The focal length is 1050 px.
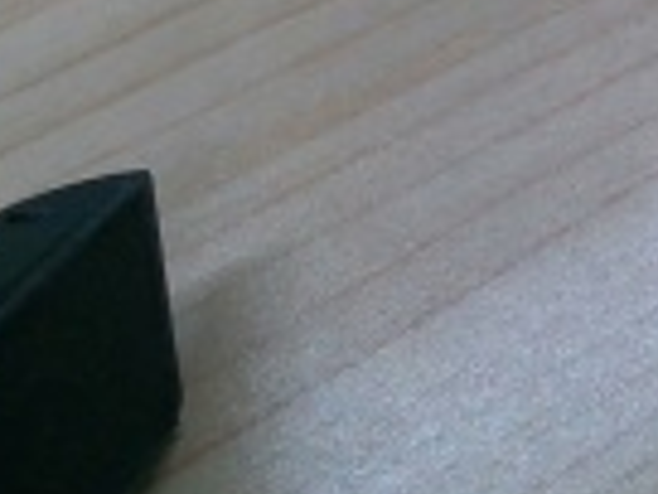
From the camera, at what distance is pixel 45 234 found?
0.08m

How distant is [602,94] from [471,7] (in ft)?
0.07

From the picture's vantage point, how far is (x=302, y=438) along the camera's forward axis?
11.6cm

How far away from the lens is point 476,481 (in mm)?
111

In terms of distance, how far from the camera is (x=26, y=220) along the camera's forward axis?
8.3cm

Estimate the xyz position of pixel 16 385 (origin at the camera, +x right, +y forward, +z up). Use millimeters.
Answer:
(-19, 73, -8)

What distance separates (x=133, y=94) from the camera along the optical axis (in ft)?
0.45

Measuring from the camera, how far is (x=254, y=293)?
0.410 ft

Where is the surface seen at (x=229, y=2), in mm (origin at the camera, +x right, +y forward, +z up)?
(-12, 139, 32)

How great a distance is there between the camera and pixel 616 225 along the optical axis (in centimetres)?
11.7

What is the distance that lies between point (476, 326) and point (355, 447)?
0.71 inches

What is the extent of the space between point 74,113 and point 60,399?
0.07 meters

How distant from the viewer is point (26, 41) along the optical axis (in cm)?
14.3

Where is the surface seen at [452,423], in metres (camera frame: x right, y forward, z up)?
(0.013, 0.112, -0.018)

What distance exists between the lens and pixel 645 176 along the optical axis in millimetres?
119

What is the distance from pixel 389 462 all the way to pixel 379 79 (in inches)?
1.82

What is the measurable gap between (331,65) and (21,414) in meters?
0.07

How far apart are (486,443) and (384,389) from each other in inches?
0.48
